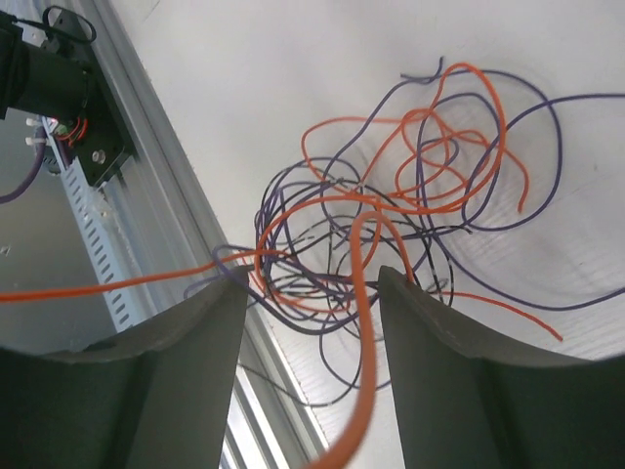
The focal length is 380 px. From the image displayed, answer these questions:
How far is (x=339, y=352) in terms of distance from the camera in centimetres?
26.2

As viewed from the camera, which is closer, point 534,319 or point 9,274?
point 534,319

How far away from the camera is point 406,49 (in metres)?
0.24

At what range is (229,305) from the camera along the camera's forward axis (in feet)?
0.39

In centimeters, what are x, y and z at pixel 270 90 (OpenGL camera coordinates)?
(-3.6, 11.1, -29.0)

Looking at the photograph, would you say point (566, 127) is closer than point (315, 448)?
Yes

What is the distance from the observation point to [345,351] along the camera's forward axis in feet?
0.85

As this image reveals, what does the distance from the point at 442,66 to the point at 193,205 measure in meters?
0.22

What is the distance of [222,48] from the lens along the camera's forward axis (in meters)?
0.31

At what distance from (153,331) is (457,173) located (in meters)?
0.20

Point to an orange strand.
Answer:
(363, 322)

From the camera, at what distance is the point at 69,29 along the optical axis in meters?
0.39

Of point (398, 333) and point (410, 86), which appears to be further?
point (410, 86)

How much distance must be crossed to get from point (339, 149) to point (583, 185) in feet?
0.47

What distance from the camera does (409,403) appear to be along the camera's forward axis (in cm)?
10.4

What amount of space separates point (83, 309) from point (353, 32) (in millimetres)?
374

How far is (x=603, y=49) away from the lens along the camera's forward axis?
0.643ft

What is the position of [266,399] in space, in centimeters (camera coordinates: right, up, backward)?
(-3.9, -12.5, -28.9)
